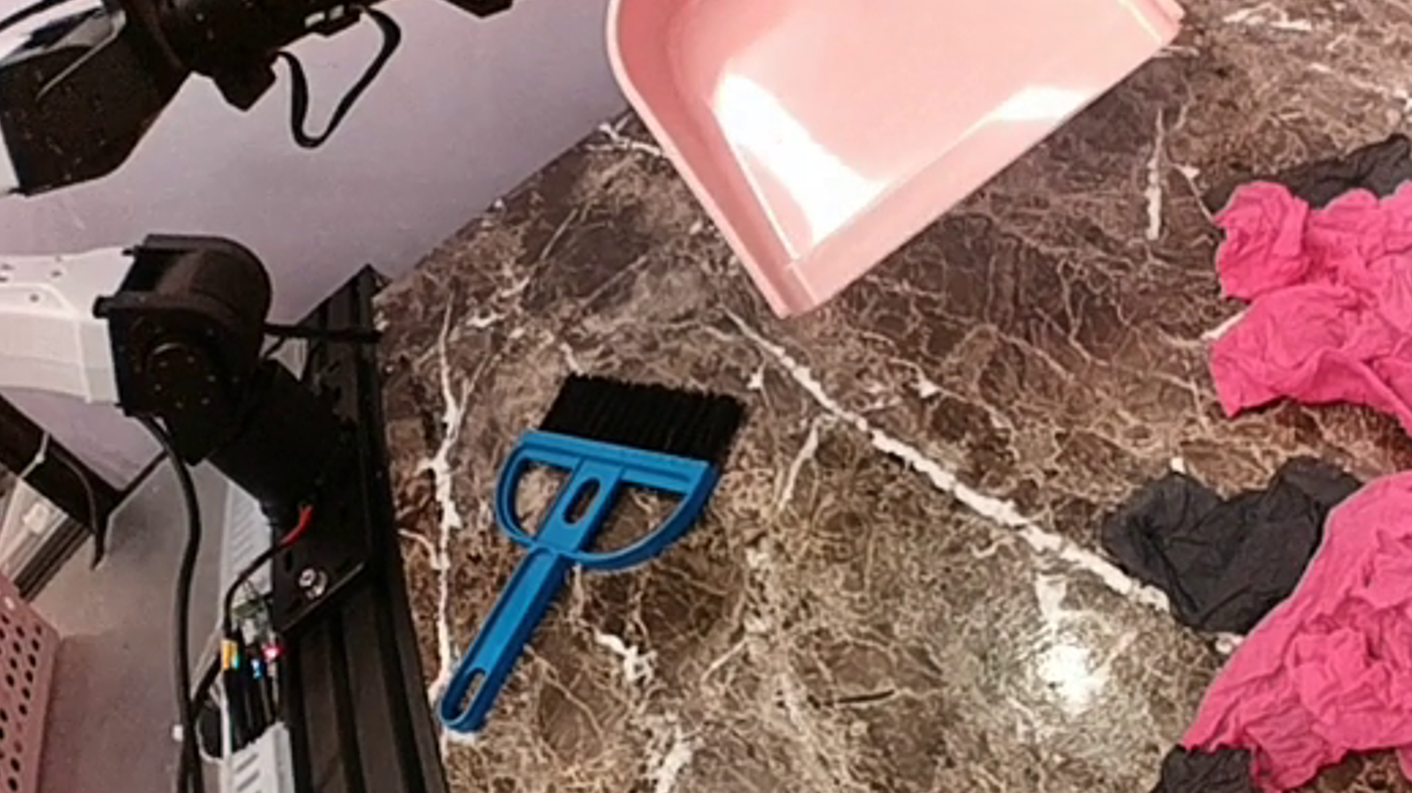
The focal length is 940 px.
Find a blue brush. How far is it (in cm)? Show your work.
Location: (617, 437)
Edges: (453, 673), (680, 390)
Span in pixels = sqrt((680 - 453)^2 + (673 - 390)^2) = 363 px
Physical span: about 13.8 cm
Depth = focal length * physical span / span in pixels = 940 * 13.8 / 363 = 35.7 cm
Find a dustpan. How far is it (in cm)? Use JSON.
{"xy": [851, 23], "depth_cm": 24.9}
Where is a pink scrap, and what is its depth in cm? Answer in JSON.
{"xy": [1350, 282], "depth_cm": 25.4}
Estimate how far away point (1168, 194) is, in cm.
32.9
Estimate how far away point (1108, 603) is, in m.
0.248
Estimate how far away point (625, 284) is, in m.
0.432
